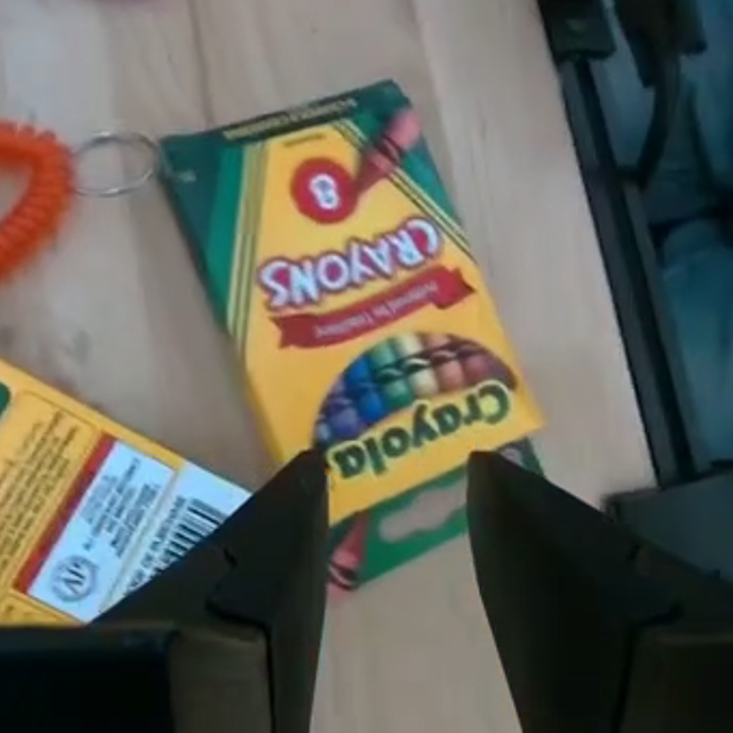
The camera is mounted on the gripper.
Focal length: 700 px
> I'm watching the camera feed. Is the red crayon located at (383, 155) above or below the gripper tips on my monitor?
above
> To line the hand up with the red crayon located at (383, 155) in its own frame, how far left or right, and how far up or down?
right 0.2 inches, up 1.6 inches
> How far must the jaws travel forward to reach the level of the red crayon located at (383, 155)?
3.8 inches
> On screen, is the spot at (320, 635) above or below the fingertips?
below
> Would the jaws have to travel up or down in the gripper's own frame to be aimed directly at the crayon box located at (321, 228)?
up
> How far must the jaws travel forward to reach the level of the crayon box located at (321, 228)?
3.2 inches
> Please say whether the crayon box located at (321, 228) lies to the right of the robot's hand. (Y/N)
N
